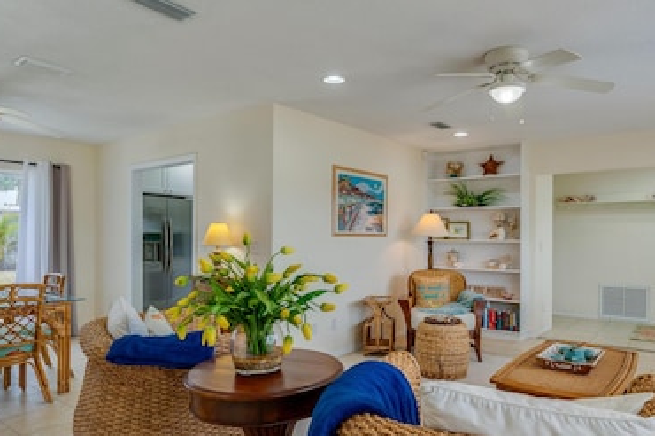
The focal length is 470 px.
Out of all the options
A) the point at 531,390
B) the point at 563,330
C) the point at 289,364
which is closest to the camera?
the point at 289,364

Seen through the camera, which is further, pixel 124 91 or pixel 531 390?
pixel 124 91

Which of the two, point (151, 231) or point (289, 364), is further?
point (151, 231)

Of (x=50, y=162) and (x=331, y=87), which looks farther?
(x=50, y=162)

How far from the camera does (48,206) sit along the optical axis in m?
6.06

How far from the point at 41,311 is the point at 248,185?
1892 millimetres

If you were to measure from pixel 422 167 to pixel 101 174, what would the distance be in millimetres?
4171

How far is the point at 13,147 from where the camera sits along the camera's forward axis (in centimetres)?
593

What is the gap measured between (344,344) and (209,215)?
1909 millimetres

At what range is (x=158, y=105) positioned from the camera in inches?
180

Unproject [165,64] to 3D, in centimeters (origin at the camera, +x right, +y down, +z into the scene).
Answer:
(-109, -104, 348)

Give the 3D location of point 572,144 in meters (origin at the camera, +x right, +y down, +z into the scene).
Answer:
(2.92, -0.86, 5.40)

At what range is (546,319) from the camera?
606 centimetres

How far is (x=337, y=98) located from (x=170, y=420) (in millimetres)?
2853

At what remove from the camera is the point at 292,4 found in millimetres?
2510

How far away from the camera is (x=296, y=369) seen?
1877mm

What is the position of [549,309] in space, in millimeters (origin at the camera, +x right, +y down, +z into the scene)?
(3082, 1265, 6199)

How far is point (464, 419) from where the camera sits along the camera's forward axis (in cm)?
106

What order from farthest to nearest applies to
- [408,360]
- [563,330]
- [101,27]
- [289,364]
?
[563,330], [101,27], [289,364], [408,360]

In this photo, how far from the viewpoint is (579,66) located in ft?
10.4

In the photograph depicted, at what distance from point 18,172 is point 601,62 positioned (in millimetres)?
6200

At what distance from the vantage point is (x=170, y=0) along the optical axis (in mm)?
2551

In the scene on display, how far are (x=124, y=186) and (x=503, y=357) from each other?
4.83m
